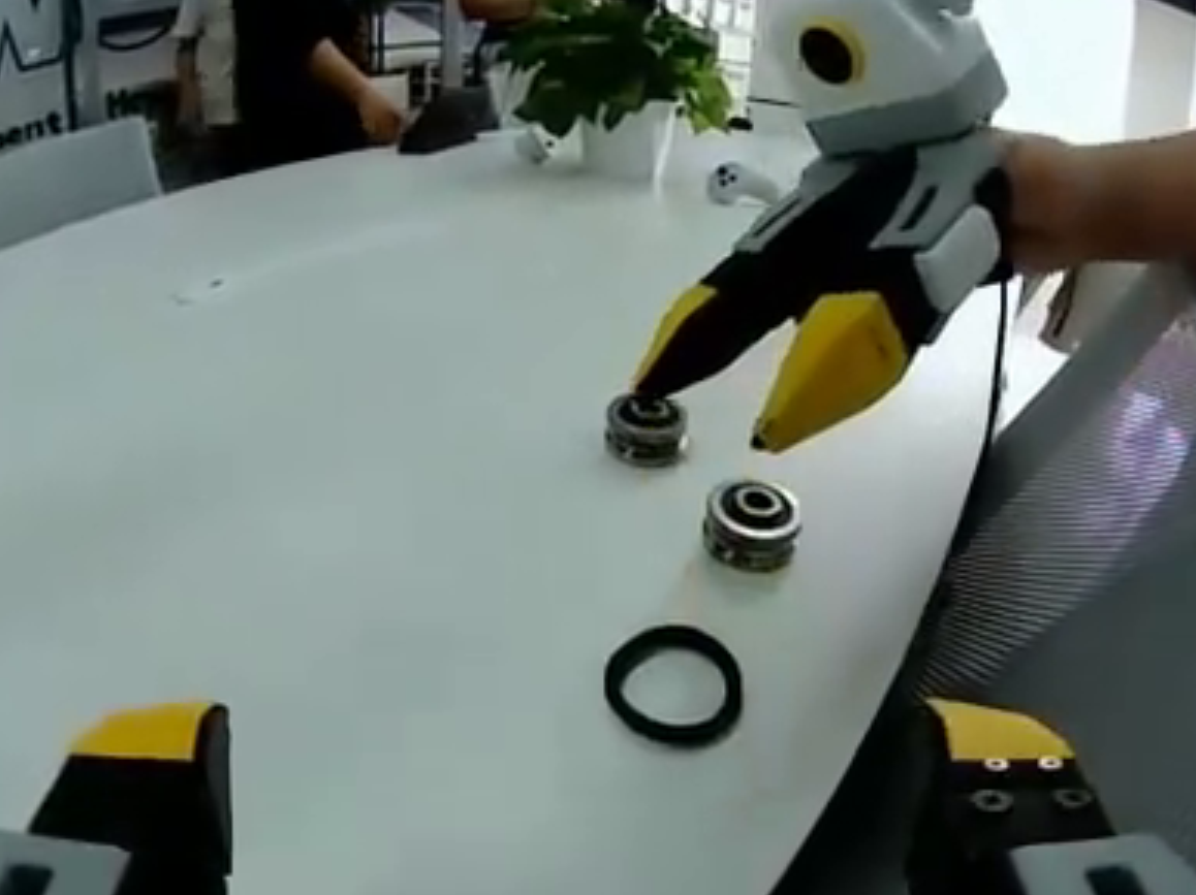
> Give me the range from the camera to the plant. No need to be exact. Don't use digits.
eighty-two centimetres
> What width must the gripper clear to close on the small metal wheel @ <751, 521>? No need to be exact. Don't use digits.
four centimetres
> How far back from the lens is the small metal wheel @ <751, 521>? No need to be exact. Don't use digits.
twenty-six centimetres
